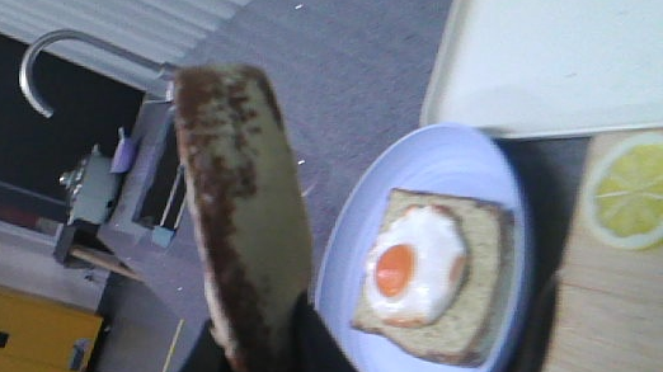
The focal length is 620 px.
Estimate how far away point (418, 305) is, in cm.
38.4
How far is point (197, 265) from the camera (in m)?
1.000
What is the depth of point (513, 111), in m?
0.420
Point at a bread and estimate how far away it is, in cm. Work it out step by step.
Position in the image: (247, 205)
Edge pixels: (220, 66), (278, 371)
Apparent span = sqrt((278 - 220)^2 + (371 - 66)^2) = 310 px
Real span: about 5.0 cm
Distance = focal length * real span / apparent span = 620 * 5.0 / 310 = 10.0 cm
